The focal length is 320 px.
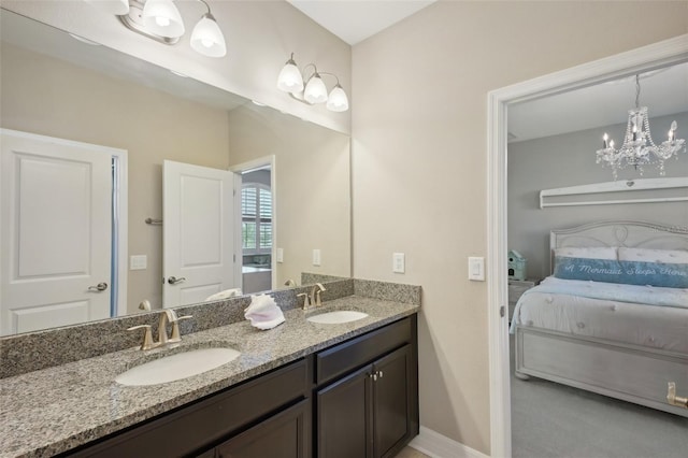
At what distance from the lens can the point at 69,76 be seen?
119 centimetres

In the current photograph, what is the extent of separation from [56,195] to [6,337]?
19.4 inches

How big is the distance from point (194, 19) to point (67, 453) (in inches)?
67.0

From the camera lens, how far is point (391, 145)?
2.16 meters

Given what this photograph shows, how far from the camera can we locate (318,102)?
6.81ft

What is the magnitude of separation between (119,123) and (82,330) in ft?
2.73

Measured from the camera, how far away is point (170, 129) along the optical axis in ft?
4.90

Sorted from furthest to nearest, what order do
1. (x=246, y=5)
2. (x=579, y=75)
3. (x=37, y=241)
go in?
(x=246, y=5)
(x=579, y=75)
(x=37, y=241)

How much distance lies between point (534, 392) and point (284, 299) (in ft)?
7.68

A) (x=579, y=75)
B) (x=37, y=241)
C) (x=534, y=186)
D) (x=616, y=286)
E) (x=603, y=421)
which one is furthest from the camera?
(x=534, y=186)

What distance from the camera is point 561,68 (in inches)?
60.2

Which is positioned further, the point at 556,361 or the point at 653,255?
the point at 653,255

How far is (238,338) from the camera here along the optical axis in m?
1.40

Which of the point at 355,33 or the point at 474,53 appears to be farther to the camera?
the point at 355,33

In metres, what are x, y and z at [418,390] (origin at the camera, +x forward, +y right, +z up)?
(2.01, 0.48, -1.03)

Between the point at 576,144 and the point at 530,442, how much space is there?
4.09 meters

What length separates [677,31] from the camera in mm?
1270

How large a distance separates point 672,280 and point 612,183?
1359 millimetres

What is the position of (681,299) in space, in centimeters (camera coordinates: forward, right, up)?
(264, 281, -59)

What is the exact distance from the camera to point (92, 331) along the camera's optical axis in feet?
3.90

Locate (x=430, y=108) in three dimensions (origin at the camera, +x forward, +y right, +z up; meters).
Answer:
(1.98, 0.54, 0.76)

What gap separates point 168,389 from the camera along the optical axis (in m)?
0.93

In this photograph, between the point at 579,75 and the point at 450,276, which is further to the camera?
the point at 450,276
